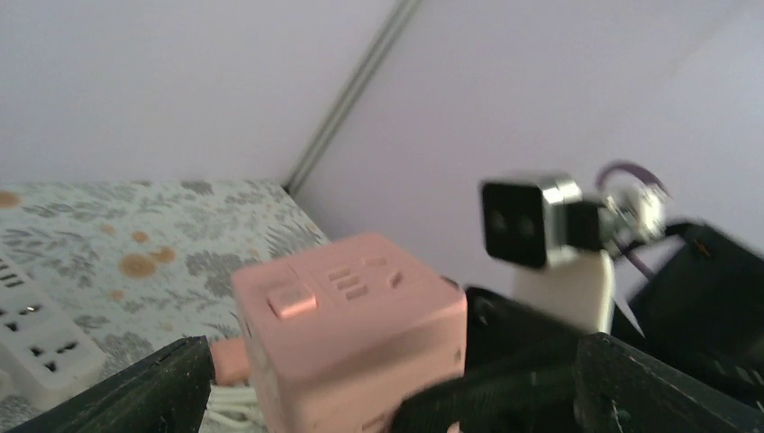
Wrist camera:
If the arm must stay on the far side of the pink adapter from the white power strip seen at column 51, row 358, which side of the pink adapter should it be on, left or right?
Right
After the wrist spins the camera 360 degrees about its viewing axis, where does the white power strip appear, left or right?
Left
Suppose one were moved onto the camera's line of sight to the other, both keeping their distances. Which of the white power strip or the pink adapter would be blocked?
The white power strip
